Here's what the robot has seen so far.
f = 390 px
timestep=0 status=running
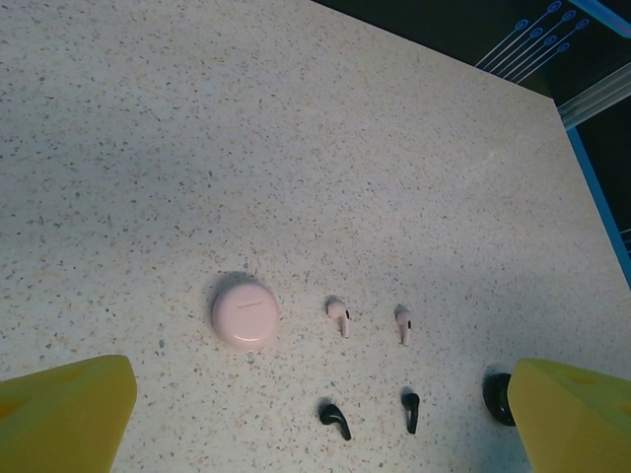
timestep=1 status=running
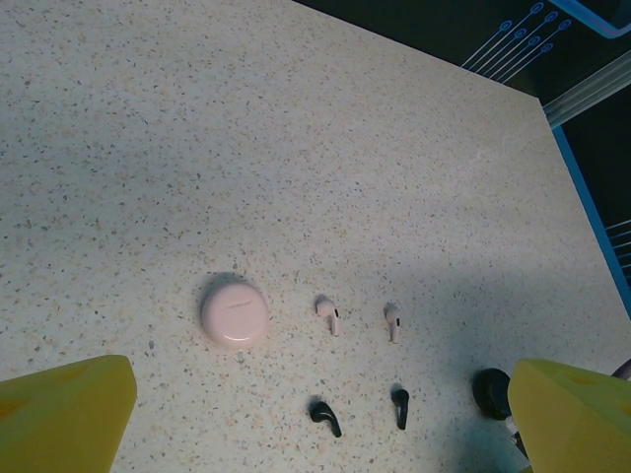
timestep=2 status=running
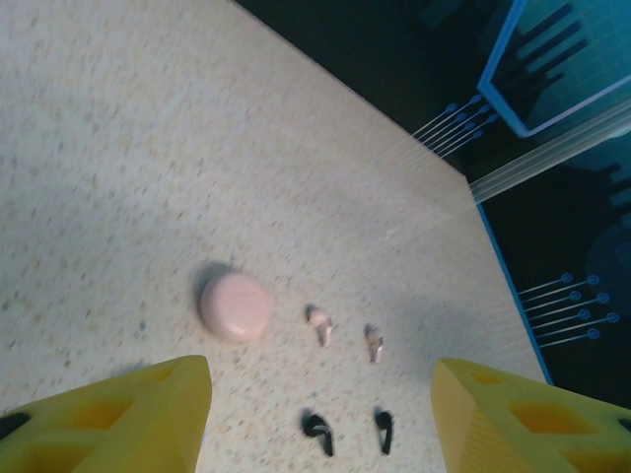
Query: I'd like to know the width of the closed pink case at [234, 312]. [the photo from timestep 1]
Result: 2.0 inches, roughly.
